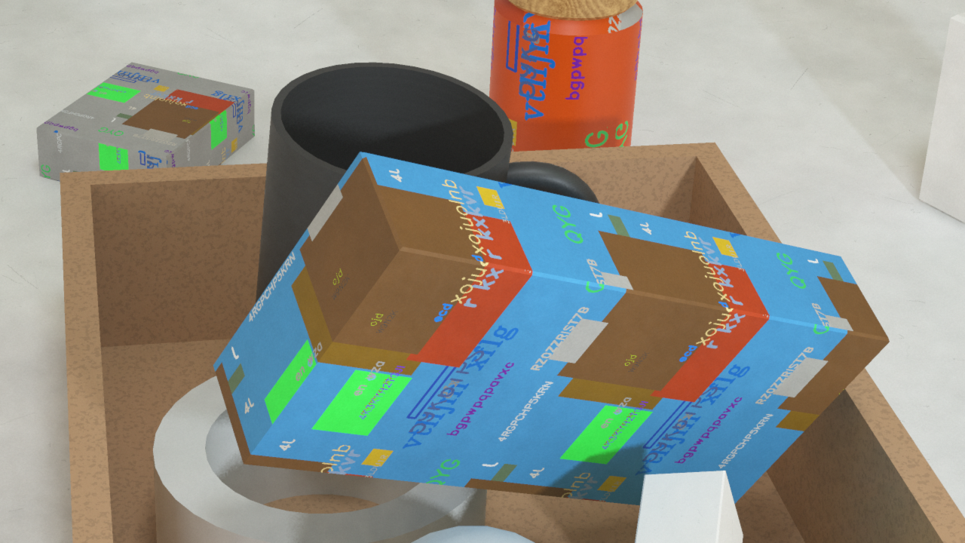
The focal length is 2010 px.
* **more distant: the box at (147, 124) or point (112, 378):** box at (147, 124)
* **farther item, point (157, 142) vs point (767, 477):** point (157, 142)
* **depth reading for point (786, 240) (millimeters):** 900
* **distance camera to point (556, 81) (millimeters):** 879
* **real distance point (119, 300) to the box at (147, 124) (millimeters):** 154
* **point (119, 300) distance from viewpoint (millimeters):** 782
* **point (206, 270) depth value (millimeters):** 783
